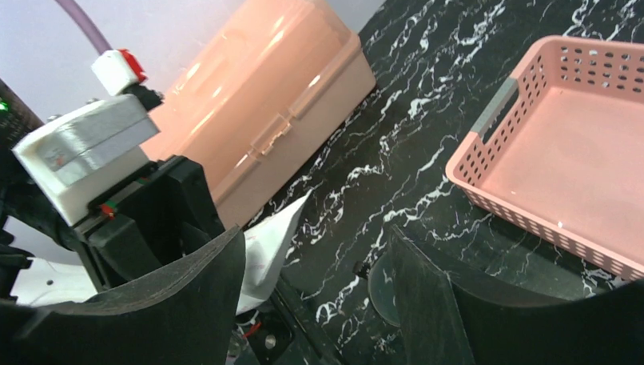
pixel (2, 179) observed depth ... 203 mm
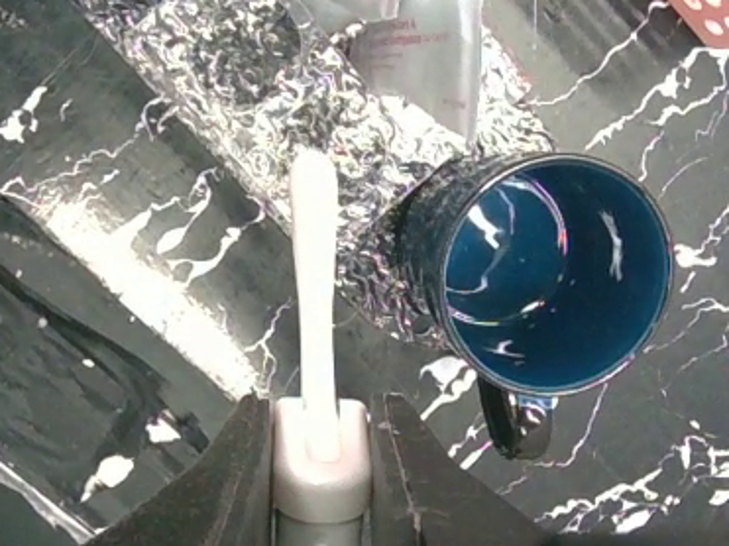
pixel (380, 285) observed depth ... 389 mm
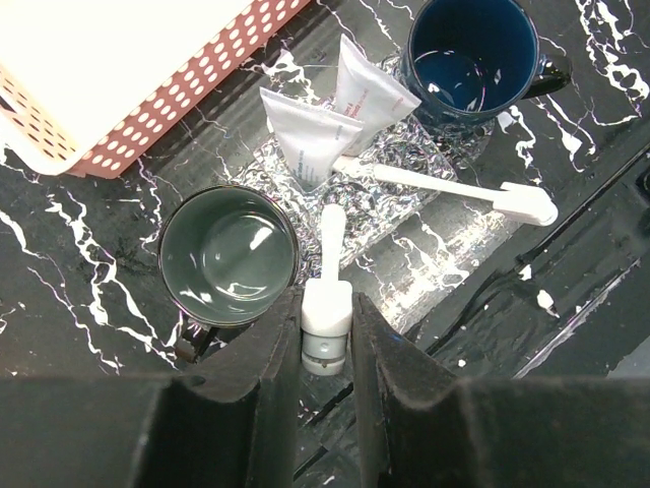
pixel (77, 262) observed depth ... 367 mm
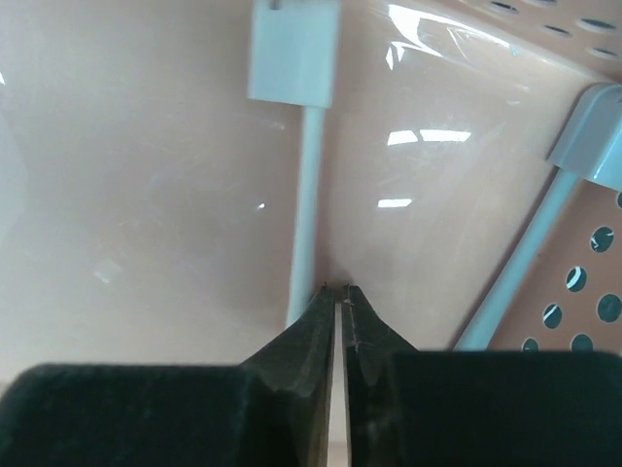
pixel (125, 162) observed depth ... 129 mm
